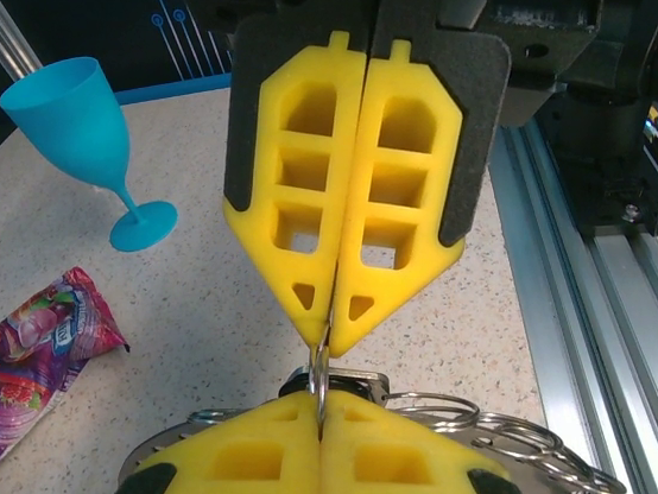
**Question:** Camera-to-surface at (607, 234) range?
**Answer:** Around 0.355 m.

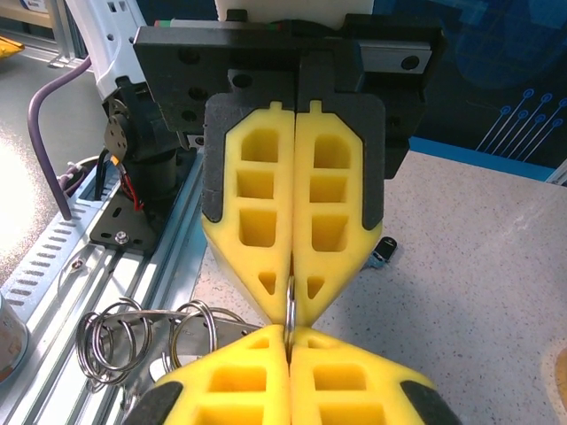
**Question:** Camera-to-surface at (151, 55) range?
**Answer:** Around 0.108 m.

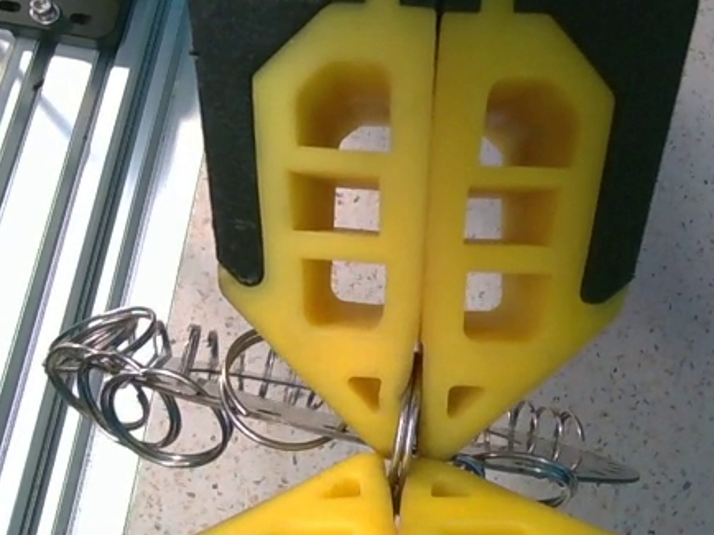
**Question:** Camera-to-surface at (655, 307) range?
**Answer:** Around 0.329 m.

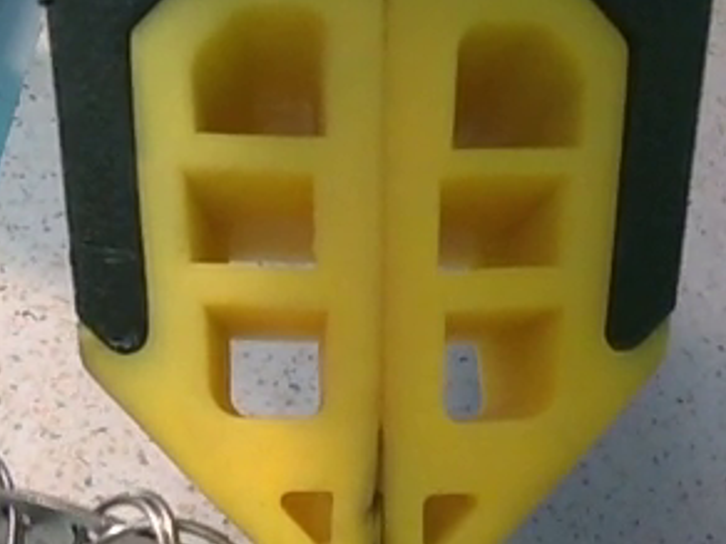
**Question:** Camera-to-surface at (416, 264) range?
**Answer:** Around 0.083 m.

